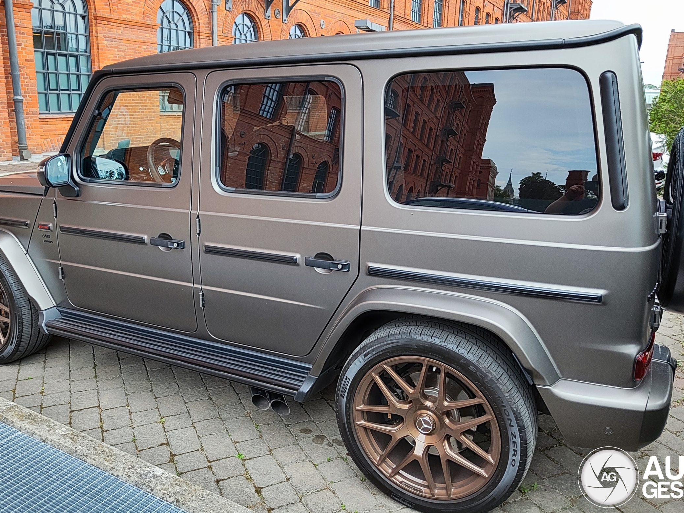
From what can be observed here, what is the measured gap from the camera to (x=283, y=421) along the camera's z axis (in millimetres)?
3412

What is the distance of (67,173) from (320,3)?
885 inches

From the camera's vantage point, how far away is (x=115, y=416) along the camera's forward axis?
133 inches

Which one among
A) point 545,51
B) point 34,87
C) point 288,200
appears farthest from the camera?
point 34,87

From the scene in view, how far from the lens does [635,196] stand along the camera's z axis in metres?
2.21

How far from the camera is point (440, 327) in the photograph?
257 centimetres

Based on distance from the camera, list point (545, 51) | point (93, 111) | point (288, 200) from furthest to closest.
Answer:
point (93, 111)
point (288, 200)
point (545, 51)

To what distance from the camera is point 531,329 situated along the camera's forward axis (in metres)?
2.39

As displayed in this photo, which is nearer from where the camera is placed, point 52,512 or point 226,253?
point 52,512

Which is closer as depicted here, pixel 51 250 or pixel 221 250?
pixel 221 250

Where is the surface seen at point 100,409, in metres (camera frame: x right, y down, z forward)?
(-1.48, 0.94, 3.46)

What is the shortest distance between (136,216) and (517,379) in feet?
7.20

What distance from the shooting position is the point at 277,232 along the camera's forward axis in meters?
2.85

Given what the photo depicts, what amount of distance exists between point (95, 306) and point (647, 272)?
303cm

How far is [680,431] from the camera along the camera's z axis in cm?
347

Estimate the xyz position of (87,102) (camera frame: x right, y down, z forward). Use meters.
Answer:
(-1.54, -0.93, 3.42)

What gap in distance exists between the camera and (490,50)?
2.37m

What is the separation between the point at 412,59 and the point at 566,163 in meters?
0.78

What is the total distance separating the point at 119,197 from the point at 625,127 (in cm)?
259

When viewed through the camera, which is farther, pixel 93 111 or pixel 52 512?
pixel 93 111

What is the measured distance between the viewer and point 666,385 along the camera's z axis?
2.46m

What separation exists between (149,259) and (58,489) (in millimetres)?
1272

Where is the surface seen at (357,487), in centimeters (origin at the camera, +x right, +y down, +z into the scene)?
(7, 114, 284)
